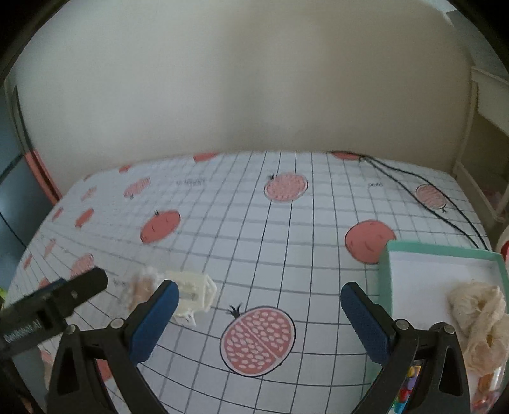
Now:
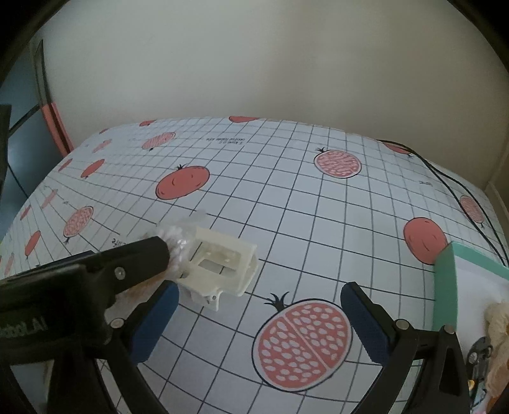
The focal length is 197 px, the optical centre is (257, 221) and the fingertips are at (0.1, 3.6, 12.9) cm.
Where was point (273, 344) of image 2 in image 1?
[234, 342]
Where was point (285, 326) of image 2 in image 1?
[241, 328]
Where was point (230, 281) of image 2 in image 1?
[197, 303]
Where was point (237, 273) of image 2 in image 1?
[199, 294]
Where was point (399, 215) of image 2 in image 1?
[341, 224]
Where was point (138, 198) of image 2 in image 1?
[127, 244]
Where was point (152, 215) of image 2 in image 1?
[140, 257]
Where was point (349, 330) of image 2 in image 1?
[292, 328]
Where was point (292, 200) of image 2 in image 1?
[244, 230]
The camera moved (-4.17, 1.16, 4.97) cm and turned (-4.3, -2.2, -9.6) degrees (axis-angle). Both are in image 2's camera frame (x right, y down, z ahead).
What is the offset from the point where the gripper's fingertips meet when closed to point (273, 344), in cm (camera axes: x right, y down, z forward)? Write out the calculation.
Match in image 1: (234, 342)
Lens distortion: too large to triangulate
Depth by eye ≈ 11.0 cm
Right of the camera ≈ 1.0 cm
Down from the camera ≈ 7.9 cm
Offset = (right, down, depth) − fingertips = (1.0, 7.9, 11.0) − (0.1, 3.6, 12.9) = (0.9, 4.3, -1.9) cm
If I closed now, would that point be between the fingertips? no
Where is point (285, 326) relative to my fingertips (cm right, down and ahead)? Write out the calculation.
Match in image 1: (241, 328)
Lens distortion: too large to triangulate
Depth by eye ≈ 11.8 cm
Right of the camera ≈ 1.9 cm
Down from the camera ≈ 7.0 cm
Offset = (right, down, depth) − fingertips = (1.9, 7.0, 11.8) − (0.1, 3.6, 12.9) = (1.8, 3.4, -1.1) cm
If I closed now, would that point be between the fingertips? no
